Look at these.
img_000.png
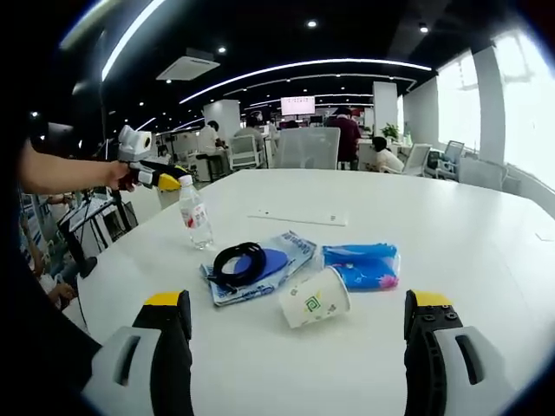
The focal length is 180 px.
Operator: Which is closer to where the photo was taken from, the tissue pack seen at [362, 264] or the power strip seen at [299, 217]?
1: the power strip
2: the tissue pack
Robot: 2
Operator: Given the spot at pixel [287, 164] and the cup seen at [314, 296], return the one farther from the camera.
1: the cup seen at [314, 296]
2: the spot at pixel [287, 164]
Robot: 2
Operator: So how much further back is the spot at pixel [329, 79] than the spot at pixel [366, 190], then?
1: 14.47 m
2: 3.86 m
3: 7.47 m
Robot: 2
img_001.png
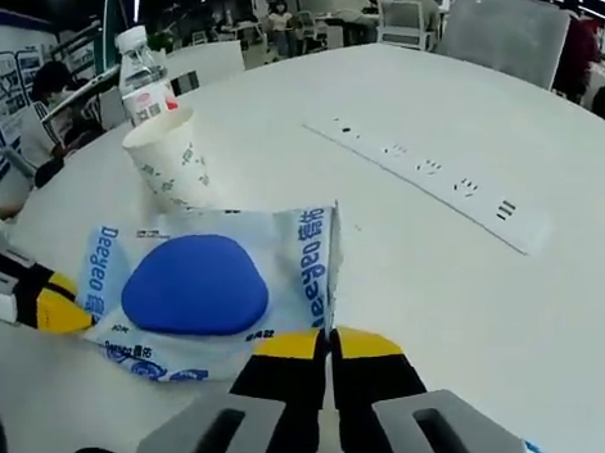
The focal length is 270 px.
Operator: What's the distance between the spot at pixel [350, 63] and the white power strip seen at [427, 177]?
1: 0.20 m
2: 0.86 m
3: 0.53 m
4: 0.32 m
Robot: 3
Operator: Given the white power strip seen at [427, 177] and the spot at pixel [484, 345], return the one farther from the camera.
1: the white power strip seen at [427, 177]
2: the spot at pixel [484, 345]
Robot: 1
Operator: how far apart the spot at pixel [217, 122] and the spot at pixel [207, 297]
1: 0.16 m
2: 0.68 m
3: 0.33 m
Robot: 3
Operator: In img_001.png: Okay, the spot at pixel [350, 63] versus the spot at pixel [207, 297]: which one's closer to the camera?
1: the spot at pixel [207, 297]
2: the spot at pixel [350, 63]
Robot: 1
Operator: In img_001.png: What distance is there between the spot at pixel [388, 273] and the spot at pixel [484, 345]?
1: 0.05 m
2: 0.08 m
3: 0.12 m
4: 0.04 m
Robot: 2
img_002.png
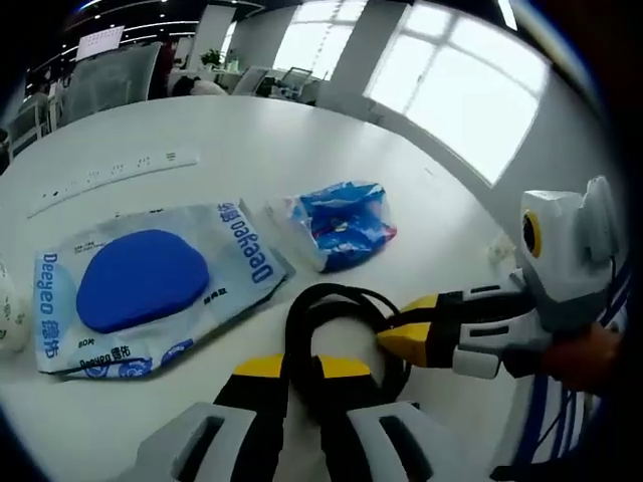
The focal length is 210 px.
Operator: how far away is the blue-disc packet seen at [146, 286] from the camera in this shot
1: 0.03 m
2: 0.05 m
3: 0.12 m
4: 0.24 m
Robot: 3
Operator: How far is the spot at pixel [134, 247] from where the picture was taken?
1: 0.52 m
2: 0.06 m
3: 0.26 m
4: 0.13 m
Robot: 4
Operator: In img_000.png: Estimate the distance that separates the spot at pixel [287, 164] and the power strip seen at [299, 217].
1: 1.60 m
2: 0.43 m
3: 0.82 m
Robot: 3
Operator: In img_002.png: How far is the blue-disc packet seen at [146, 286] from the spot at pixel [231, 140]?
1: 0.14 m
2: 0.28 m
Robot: 2
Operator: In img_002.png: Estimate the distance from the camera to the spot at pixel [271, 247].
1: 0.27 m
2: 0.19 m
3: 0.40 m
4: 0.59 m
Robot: 2
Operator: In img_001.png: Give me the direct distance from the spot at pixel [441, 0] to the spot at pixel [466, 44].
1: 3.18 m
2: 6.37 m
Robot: 1
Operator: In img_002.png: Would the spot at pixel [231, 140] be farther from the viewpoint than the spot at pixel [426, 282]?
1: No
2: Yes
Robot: 2
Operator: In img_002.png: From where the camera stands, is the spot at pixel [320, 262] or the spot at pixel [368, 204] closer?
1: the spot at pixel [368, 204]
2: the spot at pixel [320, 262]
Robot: 2
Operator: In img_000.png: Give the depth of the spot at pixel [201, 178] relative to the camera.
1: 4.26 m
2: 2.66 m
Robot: 1
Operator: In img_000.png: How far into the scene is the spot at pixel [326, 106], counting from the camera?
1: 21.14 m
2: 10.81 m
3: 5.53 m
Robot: 3
